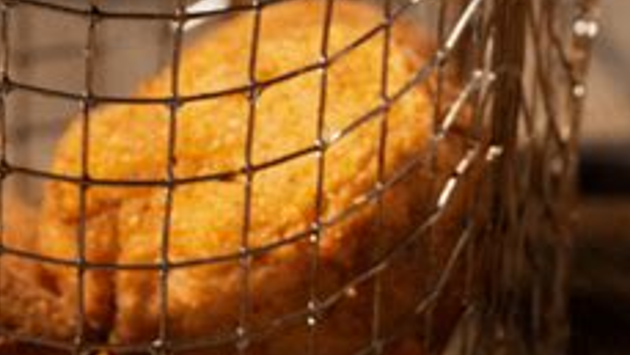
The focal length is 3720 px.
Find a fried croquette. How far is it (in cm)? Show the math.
Pixel: (279, 216)
Endpoints: (75, 298), (449, 94)
Size in the image = sqrt((449 - 75)^2 + (298 - 94)^2) = 426 px
True size ≈ 4.8 cm
Depth = focal length * true size / size in the image = 3720 * 4.8 / 426 = 41.9 cm
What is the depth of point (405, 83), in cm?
42.6
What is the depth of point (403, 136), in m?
0.42
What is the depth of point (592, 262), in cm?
54.6
